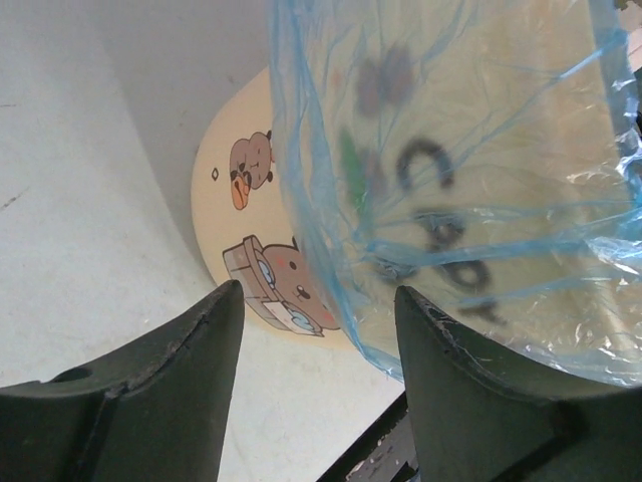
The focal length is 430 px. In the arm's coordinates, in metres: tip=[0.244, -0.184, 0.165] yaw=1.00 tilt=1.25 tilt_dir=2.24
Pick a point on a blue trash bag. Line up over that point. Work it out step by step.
Blue trash bag: pixel (464, 165)
Spot straight below the gripper: (138, 316)
Error right in the picture ~ 0.015 m
Error up in the picture ~ 0.036 m
Picture right, in the arm's axes = (cos(yaw), sin(yaw)) = (cos(1.00), sin(1.00)) = (0.540, 0.841)
Picture up, in the arm's axes = (-sin(yaw), cos(yaw)) = (-0.841, 0.540)
Move = error right * picture right + error up * picture up = 0.015 * (0.540, 0.841) + 0.036 * (-0.841, 0.540) = (-0.022, 0.032) m
New position = tip + move = (0.244, -0.184) + (-0.022, 0.032) = (0.222, -0.152) m
Distance to move = sqrt((-0.022)**2 + 0.032**2) = 0.039 m
Lined up before moving (within 0.02 m)? 0.039 >= 0.02, so no
